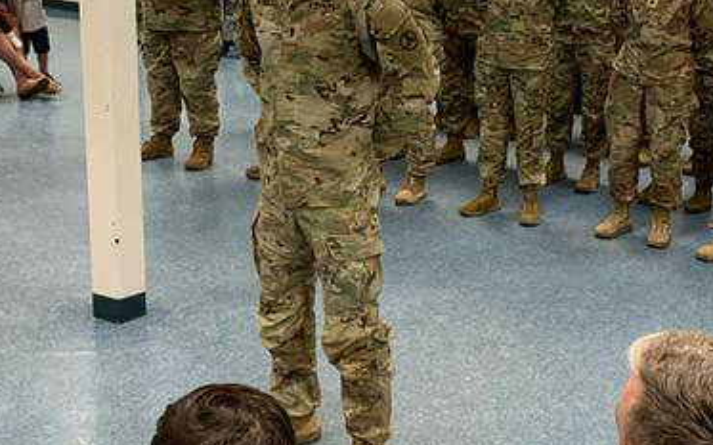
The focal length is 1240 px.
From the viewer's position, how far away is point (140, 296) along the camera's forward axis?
4.91 m

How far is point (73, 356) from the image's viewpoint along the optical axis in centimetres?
456

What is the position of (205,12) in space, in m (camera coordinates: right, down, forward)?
(-0.81, -1.14, 6.97)

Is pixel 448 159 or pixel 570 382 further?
pixel 448 159

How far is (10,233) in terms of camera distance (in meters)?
5.97

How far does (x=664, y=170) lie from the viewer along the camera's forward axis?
19.8ft

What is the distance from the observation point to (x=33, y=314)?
4.97 meters

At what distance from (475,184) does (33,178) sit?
239 cm

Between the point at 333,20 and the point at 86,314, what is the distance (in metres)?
2.05

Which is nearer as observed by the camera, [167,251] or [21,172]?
[167,251]

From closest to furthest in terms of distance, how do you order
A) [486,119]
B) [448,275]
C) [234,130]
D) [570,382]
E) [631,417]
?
[631,417]
[570,382]
[448,275]
[486,119]
[234,130]

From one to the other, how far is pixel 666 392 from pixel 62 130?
687 cm

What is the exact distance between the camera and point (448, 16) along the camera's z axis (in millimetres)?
6775

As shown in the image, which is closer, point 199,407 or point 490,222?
point 199,407

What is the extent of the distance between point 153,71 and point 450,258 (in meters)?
2.30

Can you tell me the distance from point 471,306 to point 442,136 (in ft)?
10.3

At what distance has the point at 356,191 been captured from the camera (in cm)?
347

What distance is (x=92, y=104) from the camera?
4.53m

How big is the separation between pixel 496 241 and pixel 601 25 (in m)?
1.70

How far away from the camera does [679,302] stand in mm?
5236

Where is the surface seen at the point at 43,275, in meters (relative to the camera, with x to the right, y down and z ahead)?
(-1.29, 0.23, 5.40)

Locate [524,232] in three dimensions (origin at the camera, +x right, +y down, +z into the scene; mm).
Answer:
(850, 47, 6232)

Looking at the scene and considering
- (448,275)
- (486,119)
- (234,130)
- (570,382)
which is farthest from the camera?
(234,130)
